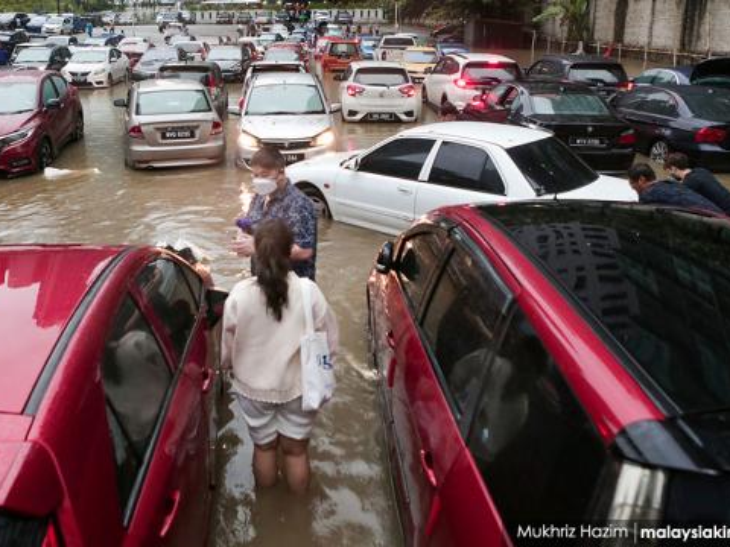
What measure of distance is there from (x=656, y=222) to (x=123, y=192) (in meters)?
9.78

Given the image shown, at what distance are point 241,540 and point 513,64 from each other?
1593 centimetres

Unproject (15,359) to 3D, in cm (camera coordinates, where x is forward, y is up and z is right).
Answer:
(214, -26, -106)

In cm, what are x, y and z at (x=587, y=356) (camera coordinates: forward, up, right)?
(200, -23, 62)

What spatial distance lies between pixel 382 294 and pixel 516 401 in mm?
2573

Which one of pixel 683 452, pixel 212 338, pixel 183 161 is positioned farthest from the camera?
pixel 183 161

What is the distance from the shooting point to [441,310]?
3.31m

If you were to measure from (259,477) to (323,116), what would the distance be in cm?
934

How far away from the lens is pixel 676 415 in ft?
5.80

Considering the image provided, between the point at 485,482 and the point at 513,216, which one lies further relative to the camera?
the point at 513,216

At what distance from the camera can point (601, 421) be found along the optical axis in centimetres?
181

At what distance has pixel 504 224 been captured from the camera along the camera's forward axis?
3.18 meters

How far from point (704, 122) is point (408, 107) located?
727 cm

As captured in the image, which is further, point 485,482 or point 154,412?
point 154,412

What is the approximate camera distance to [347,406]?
5.28 m

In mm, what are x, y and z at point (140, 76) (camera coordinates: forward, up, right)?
(23630, 6582, -7498)

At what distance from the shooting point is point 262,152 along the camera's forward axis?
481 cm

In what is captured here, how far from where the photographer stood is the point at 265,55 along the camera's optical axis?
83.0 ft

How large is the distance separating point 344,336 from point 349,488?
2251 millimetres

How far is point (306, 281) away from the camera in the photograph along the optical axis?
351 centimetres

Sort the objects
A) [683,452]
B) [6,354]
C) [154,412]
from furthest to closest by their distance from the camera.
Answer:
[154,412] → [6,354] → [683,452]

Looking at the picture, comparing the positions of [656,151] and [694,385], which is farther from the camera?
[656,151]

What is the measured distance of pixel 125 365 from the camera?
2.61 meters
